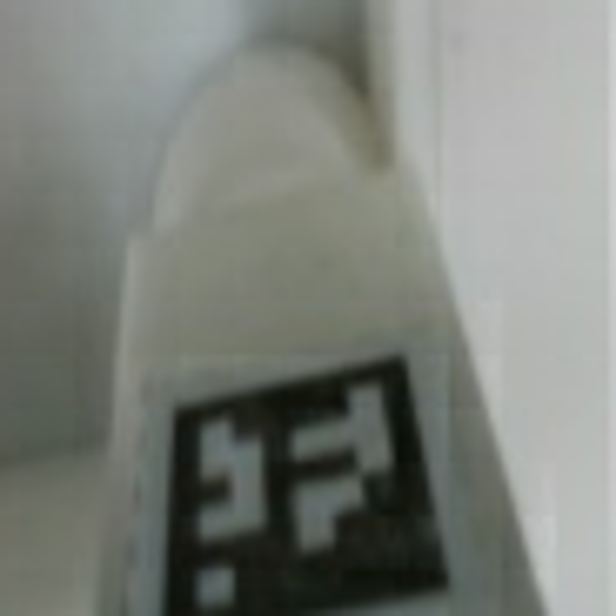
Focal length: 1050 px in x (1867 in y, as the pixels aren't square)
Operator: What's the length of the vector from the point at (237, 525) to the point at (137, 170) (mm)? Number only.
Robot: 65
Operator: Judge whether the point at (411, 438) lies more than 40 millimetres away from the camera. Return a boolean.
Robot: true
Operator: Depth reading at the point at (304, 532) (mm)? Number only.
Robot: 75
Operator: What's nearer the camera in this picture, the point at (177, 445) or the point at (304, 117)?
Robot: point at (177, 445)
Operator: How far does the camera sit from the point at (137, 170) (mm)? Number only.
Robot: 136
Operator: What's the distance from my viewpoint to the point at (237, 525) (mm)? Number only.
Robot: 76
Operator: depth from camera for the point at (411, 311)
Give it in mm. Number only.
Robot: 89
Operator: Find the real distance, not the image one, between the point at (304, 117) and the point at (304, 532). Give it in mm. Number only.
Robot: 51
